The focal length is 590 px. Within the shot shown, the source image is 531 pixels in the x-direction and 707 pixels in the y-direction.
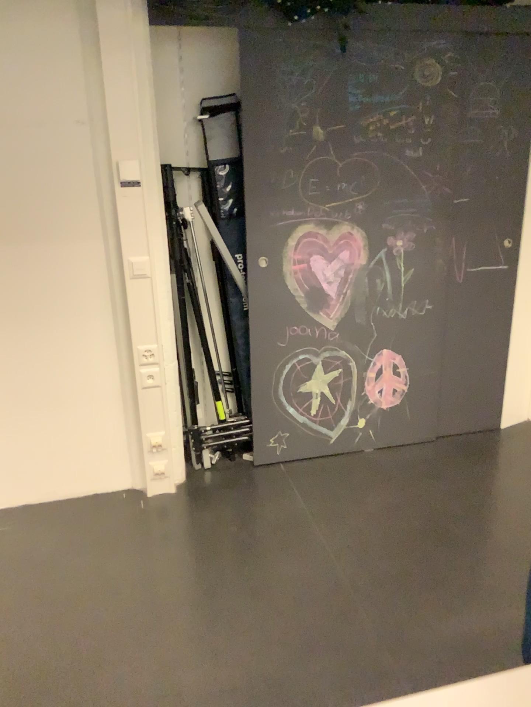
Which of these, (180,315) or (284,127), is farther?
(180,315)

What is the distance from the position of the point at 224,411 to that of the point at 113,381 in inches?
26.9

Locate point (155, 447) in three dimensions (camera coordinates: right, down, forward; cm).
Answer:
(-51, 47, 272)

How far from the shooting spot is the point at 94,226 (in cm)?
246

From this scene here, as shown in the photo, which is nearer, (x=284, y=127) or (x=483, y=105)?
(x=284, y=127)

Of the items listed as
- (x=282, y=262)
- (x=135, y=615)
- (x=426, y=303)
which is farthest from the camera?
(x=426, y=303)

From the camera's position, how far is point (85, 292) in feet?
8.30

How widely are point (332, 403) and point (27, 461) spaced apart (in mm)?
1486

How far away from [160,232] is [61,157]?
0.48 metres

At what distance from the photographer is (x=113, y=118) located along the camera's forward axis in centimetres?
234

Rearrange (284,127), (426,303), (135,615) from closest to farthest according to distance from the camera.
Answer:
1. (135,615)
2. (284,127)
3. (426,303)

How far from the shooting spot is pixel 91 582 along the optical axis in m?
2.20

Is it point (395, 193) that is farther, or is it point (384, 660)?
point (395, 193)

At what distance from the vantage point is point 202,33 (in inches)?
103

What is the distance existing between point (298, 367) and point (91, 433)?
1.04 m

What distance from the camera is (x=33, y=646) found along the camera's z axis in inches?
75.6

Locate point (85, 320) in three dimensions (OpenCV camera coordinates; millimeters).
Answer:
(-783, -111, 2566)

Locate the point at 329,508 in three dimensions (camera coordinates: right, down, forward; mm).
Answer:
(290, 729, 2625)

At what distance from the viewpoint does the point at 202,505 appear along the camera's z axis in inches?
106

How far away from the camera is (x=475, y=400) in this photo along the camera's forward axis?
10.7 ft

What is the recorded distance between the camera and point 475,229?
2.93 m

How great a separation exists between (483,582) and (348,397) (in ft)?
3.70

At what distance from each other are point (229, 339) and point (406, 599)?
4.76ft
